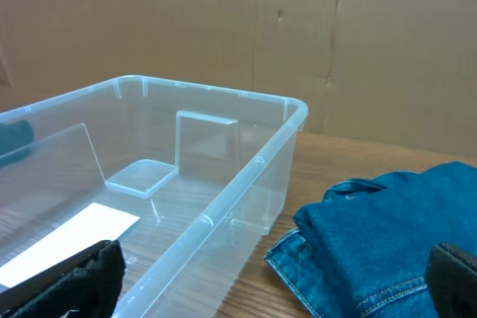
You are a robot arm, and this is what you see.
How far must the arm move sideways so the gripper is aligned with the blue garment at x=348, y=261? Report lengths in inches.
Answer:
right: 2.2
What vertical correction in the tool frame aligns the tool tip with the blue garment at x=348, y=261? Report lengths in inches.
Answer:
down: 4.7
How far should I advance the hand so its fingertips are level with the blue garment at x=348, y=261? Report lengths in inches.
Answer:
4.6
